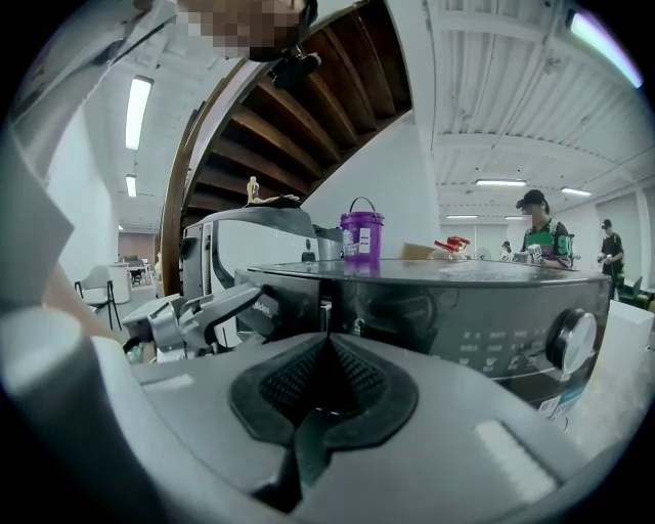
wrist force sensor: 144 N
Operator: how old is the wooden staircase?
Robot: Can't tell its age from the photo.
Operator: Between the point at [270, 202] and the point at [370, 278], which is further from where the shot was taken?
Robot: That's the point at [270, 202].
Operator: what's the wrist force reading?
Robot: 144 N
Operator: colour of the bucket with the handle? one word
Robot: Purple
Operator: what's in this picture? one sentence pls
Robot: A fisheye wrist view of a gripper in front of a dark glossy appliance with a round knob, with a bucket, a staircase and a few people in a bright white room behind it.
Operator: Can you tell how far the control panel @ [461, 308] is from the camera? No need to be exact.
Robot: That's 10 cm.
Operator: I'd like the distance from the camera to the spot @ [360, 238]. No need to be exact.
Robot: 52 cm or so.
